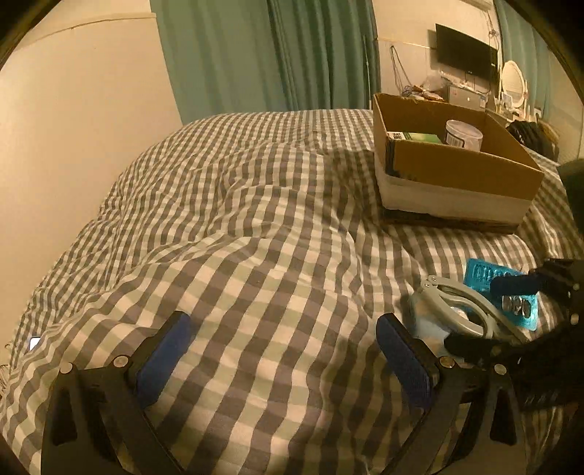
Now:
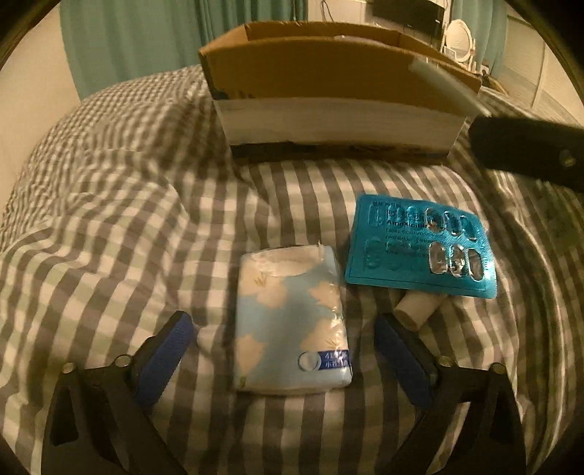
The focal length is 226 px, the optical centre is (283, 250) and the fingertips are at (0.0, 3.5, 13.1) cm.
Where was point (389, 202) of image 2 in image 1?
[485, 265]
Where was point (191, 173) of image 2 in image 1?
[361, 226]
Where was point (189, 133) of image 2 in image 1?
[348, 189]
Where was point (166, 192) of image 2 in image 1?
[346, 238]
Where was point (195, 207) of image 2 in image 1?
[367, 254]
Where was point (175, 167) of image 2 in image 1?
[348, 218]
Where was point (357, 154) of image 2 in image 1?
[464, 225]
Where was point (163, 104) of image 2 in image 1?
[314, 155]
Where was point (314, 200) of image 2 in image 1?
[446, 261]
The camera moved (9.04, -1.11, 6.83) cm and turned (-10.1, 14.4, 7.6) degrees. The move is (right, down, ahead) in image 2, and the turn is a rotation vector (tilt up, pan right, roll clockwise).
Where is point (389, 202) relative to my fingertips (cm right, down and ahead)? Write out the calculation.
Match in image 1: (485, 265)
Lens distortion: too large to triangulate
Estimated depth ≈ 13.7 cm
Right of the camera ≈ 7.1 cm
Down from the camera ≈ -3.2 cm
Offset = (right, down, depth) - fingertips = (7.1, -3.2, 13.7) - (0.0, 3.5, 13.1) = (7.1, -6.7, 0.6) cm
Would the fingertips close on that exact spot? no
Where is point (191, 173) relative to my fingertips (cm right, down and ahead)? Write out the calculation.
Match in image 1: (361, 226)
Lens distortion: too large to triangulate
Estimated depth ≈ 16.4 cm
Right of the camera ≈ -7.4 cm
Down from the camera ≈ -6.2 cm
Offset = (right, down, depth) - fingertips = (-7.4, -6.2, 16.4) - (0.0, 3.5, 13.1) = (-7.4, -9.7, 3.3) cm
Would the fingertips close on that exact spot? no
